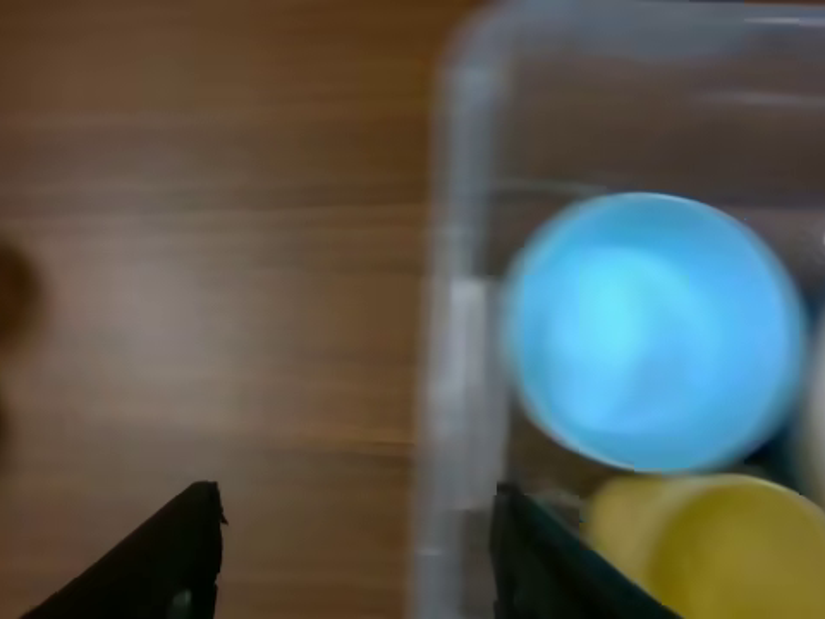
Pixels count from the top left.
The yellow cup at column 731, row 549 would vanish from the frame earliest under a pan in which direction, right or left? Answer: left
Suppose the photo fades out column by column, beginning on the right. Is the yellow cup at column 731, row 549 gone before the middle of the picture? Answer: yes
